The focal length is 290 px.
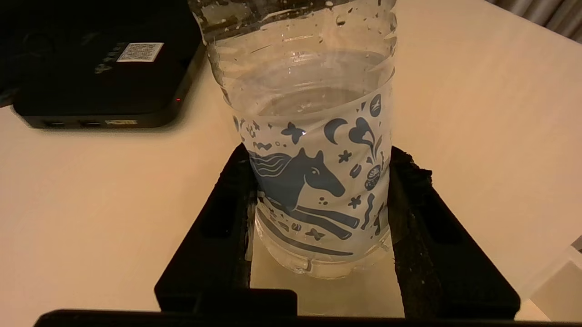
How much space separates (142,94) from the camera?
0.198 metres

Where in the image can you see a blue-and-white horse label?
(318,182)

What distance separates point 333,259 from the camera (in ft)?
0.375
